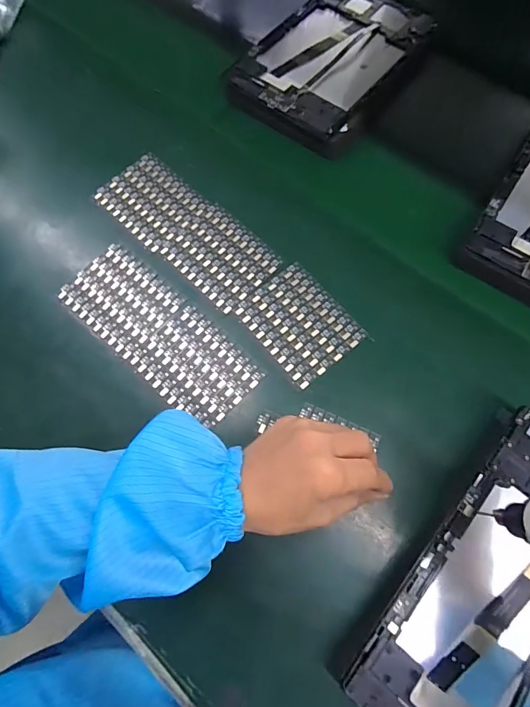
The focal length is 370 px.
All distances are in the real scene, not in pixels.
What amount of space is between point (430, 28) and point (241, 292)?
16.42 inches

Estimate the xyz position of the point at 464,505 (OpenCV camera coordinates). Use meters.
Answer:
(0.148, 0.112, 0.274)

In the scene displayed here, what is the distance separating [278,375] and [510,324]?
0.220m

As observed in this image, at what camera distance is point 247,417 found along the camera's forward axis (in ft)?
1.049

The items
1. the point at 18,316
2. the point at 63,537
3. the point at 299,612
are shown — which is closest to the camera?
the point at 63,537

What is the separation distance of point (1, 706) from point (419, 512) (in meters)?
0.291

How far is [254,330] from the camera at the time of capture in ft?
1.123

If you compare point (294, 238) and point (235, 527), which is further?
point (294, 238)

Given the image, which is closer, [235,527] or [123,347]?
[235,527]

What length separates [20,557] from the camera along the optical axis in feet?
0.740

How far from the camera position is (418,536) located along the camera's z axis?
297 millimetres

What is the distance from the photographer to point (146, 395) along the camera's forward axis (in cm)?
32.8

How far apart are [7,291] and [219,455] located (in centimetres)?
29.7

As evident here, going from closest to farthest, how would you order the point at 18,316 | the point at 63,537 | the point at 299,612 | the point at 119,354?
the point at 63,537
the point at 299,612
the point at 119,354
the point at 18,316

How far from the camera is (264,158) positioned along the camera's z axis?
0.425 metres

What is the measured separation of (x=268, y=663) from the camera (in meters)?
0.271

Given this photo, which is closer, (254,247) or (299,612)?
(299,612)

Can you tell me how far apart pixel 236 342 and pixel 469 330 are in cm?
21.7

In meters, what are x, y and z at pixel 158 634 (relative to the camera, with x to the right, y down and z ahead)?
(-0.079, 0.207, 0.273)

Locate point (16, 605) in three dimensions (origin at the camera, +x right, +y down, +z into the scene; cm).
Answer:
(-15.9, 16.1, 23.6)

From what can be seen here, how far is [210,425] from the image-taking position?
0.318m

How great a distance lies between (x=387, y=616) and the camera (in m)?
0.254

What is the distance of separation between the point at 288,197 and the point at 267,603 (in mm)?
393
